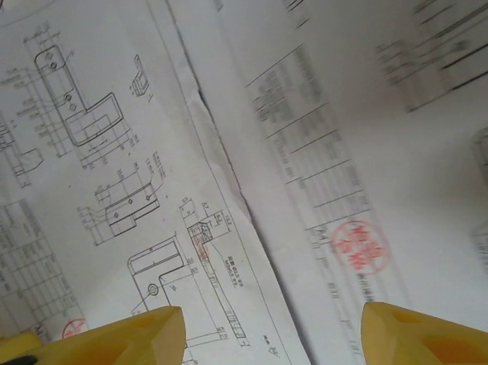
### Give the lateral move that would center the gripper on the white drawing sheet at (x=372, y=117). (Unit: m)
right: 0.040

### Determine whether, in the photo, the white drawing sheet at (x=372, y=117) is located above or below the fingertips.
above

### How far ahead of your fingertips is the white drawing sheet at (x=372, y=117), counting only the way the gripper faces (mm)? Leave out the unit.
60

